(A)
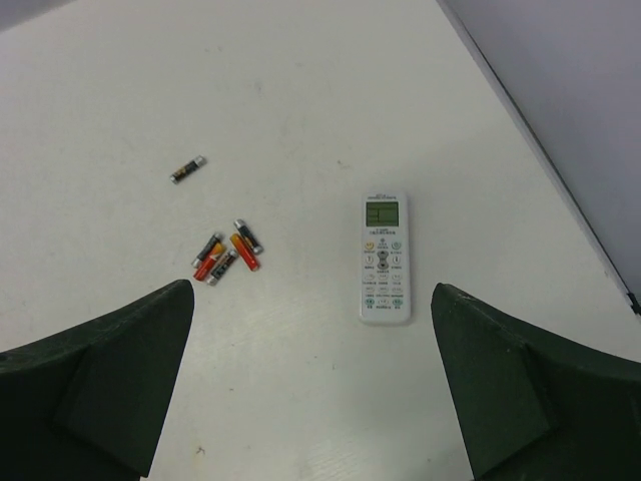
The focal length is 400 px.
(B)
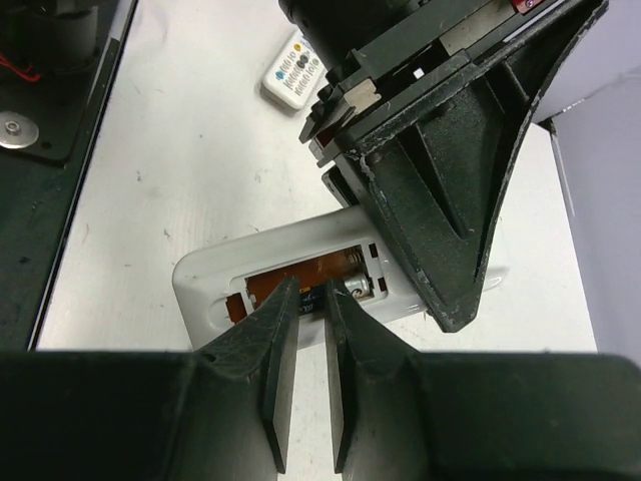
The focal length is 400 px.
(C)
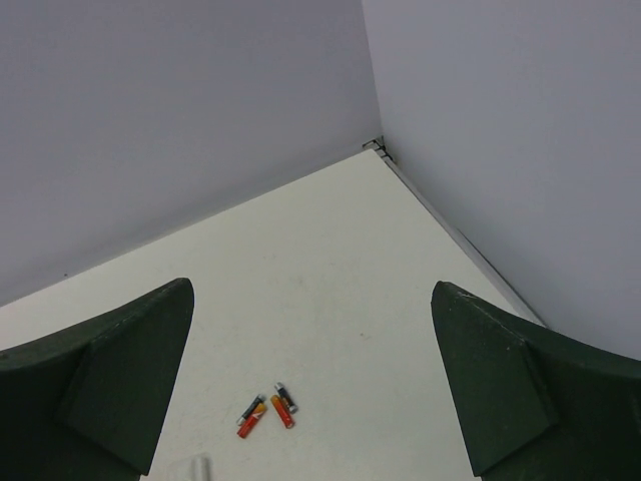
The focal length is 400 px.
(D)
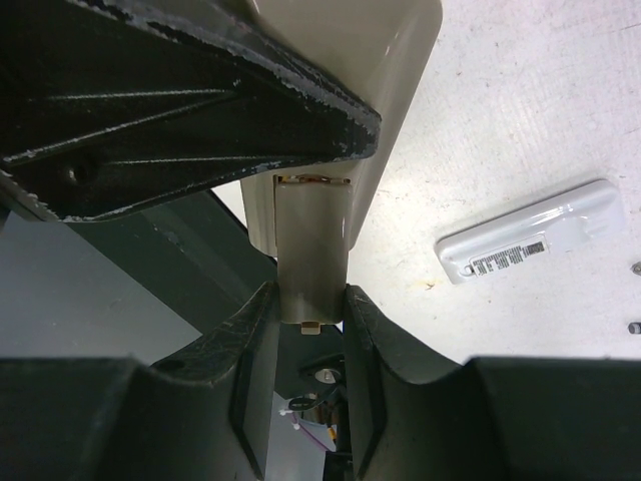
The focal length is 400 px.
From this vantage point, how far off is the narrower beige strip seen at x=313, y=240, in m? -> The camera is 0.127 metres from the narrower beige strip seen at x=313, y=240.
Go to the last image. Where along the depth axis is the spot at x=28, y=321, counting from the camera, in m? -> I'd estimate 0.446 metres.
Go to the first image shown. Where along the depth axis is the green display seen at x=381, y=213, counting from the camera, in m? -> 0.388 metres or so.
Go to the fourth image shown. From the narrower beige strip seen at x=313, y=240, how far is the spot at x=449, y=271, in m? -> Looks like 0.228 metres.
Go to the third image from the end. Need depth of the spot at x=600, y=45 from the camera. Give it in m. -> Depth: 0.635 metres.
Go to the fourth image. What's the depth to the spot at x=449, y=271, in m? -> It's roughly 0.324 metres from the lens.
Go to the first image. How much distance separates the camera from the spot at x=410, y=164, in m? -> It's about 0.411 metres away.
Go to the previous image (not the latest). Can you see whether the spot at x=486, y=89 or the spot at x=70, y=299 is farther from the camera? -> That's the spot at x=70, y=299.
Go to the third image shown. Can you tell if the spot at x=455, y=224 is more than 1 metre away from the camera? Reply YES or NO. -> NO.
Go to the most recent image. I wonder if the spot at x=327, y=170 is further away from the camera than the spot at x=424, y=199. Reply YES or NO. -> NO.
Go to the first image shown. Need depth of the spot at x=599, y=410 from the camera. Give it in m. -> About 0.061 metres.
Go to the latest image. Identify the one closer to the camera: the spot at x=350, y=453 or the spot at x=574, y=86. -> The spot at x=574, y=86 is nearer the lens.
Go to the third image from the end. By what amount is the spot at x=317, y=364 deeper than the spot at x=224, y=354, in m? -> Roughly 0.272 metres farther from the camera.
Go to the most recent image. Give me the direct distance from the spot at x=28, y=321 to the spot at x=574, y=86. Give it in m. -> Just about 0.563 metres.
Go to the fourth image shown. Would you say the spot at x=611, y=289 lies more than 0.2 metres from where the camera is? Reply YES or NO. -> YES.
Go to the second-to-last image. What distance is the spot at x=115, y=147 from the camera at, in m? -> That's 0.661 metres.
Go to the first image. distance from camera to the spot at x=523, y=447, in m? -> Approximately 0.083 metres.
